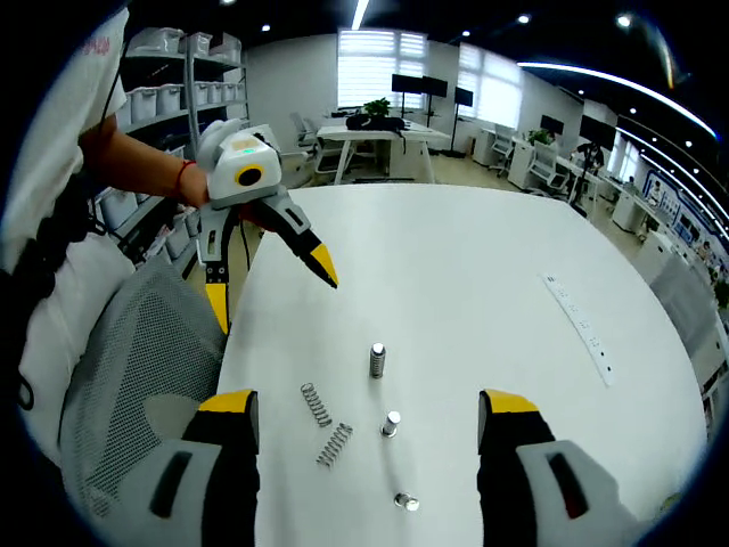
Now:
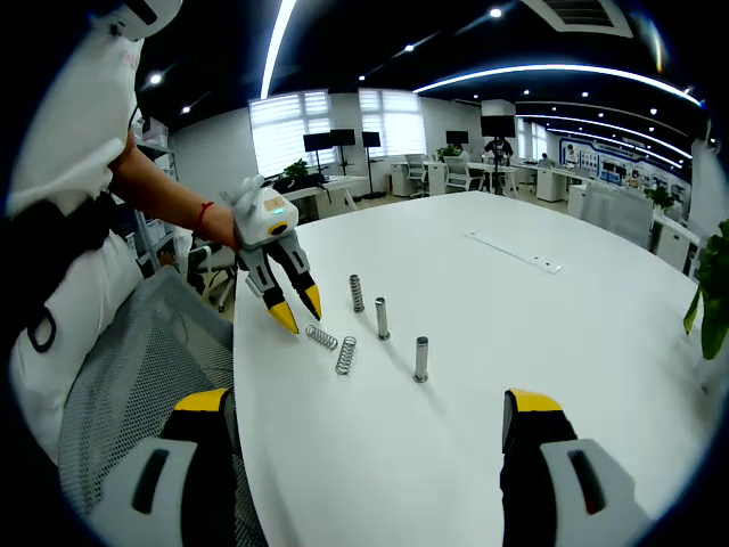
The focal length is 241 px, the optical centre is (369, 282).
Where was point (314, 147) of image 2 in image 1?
[402, 89]
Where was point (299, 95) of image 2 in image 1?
[395, 33]
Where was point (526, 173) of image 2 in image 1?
[609, 189]
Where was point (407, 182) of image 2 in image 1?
[489, 152]
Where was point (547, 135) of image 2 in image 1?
[639, 159]
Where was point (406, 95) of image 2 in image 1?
[509, 64]
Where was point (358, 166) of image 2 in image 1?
[444, 120]
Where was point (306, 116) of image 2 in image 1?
[400, 56]
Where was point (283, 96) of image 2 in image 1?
[377, 30]
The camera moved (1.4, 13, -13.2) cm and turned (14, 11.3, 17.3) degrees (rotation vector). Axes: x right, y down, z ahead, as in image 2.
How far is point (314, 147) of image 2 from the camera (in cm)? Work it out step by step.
Same point in image 1: (402, 89)
Lens distortion: too large to triangulate
Depth by eye: about 391.1 cm
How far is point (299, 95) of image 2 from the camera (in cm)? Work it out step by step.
Same point in image 1: (395, 33)
Lens distortion: too large to triangulate
Depth by eye: about 354.6 cm
